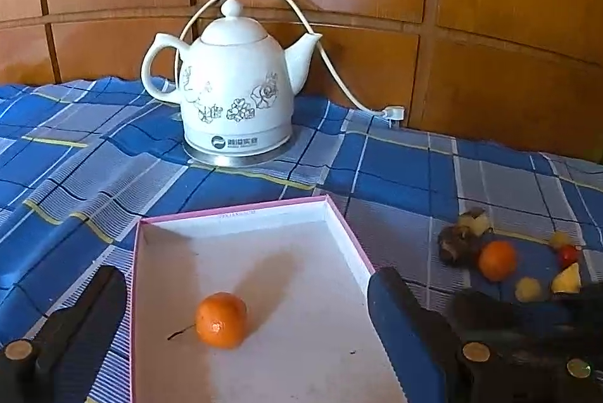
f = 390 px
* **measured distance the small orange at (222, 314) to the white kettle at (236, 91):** 0.270 meters
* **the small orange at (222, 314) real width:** 0.035 meters
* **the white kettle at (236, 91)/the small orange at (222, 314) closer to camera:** the small orange
